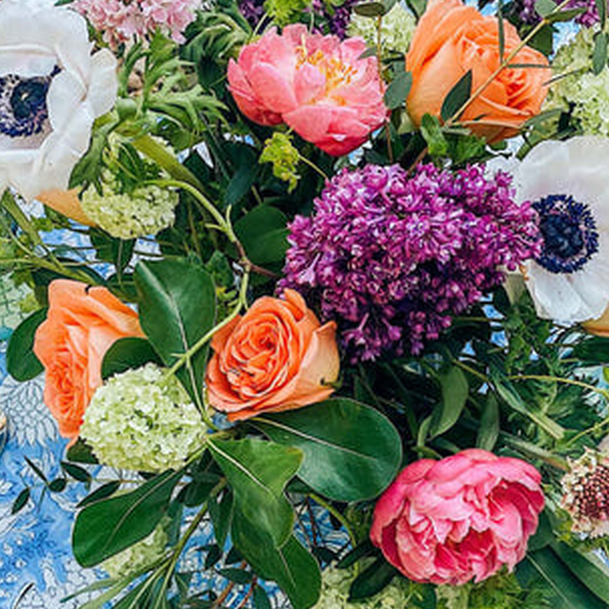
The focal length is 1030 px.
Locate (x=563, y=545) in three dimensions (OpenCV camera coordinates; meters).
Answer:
(0.14, 0.13, 0.55)

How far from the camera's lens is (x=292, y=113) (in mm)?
478

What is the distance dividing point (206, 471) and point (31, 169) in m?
0.17

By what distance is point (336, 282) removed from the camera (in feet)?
1.49

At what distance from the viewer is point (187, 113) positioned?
1.61ft

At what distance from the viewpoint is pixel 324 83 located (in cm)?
47

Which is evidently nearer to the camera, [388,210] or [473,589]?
[388,210]

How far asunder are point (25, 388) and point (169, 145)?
16.8 inches

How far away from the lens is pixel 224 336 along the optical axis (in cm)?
48

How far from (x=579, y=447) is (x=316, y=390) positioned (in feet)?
0.49

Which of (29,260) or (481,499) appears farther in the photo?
(29,260)

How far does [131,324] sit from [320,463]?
111 mm

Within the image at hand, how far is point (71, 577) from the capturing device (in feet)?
2.74

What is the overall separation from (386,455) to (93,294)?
0.51ft

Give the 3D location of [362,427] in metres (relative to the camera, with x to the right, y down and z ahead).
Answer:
(0.03, 0.06, 0.48)

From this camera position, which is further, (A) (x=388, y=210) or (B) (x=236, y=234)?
(B) (x=236, y=234)

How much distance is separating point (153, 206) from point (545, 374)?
0.22 m

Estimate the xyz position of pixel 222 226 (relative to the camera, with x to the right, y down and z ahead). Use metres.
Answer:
(-0.04, -0.04, 0.52)

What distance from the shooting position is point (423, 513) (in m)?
0.46

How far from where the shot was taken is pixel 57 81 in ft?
1.55

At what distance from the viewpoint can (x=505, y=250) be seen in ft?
1.49
